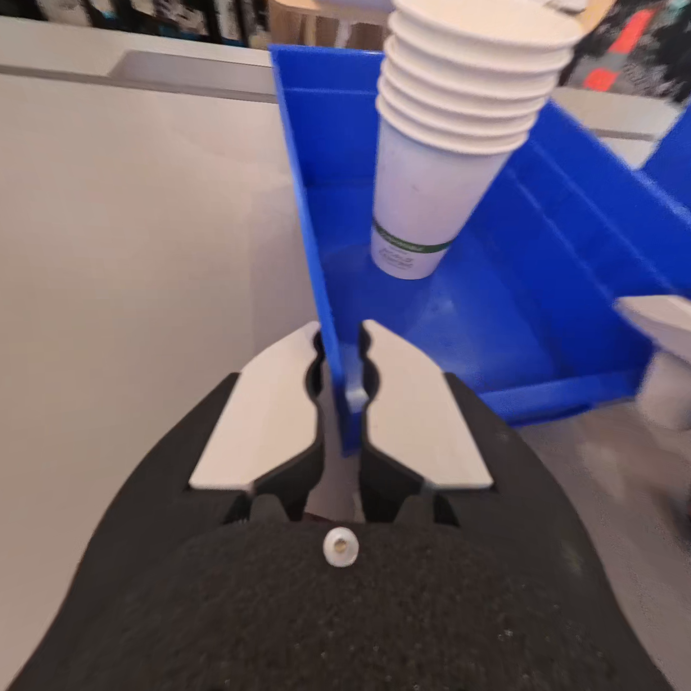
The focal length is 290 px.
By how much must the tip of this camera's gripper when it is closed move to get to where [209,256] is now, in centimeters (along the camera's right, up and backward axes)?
(-11.4, 6.6, -10.2)

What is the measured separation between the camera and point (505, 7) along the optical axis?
144 millimetres

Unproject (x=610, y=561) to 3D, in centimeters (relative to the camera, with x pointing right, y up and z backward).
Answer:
(14.9, -12.1, -16.3)

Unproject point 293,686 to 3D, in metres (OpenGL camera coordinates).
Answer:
(-0.007, -0.043, -0.036)

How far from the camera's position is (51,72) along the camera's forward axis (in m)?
0.363

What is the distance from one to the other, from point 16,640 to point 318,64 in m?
0.385

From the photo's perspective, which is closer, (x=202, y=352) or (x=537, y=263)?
(x=202, y=352)

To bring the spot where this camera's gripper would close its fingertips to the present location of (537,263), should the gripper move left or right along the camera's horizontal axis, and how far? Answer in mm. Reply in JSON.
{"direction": "right", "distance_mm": 162}

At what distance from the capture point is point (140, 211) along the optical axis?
0.262 metres

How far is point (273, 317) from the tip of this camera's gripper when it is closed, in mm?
96

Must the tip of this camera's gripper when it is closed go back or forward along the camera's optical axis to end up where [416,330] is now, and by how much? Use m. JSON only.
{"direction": "forward", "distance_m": 0.082}

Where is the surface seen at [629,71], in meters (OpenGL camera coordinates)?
(2.710, 2.614, -2.761)

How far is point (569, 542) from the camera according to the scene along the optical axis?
5.3 centimetres

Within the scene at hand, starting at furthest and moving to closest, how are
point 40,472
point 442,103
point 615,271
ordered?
point 615,271 > point 40,472 > point 442,103

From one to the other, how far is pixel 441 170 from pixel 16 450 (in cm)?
28.3

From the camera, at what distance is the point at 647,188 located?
17.4 cm

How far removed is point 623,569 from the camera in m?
0.161

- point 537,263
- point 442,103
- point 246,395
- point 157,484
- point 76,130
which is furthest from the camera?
point 76,130

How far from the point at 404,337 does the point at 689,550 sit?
0.678 feet

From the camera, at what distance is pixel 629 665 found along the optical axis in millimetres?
40

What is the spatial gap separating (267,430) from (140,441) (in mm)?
142

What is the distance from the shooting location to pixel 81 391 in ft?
0.590

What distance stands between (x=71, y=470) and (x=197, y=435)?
14.9cm

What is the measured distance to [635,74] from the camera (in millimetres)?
2678

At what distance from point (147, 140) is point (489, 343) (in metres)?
0.406

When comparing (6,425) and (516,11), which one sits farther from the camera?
(6,425)

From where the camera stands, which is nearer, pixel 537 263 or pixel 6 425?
pixel 6 425
